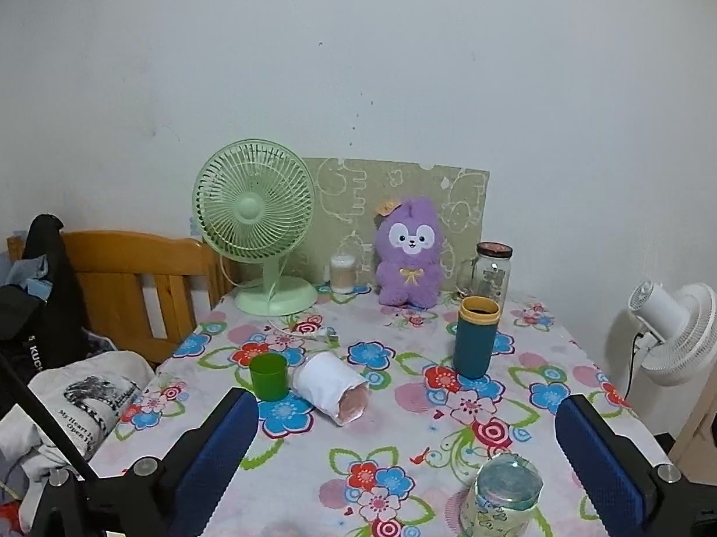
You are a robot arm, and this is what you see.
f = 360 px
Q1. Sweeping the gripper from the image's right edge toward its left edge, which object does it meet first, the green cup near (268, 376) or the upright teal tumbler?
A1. The upright teal tumbler

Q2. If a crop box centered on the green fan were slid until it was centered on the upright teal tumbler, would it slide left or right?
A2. Right

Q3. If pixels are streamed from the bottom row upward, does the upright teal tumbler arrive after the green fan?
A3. No

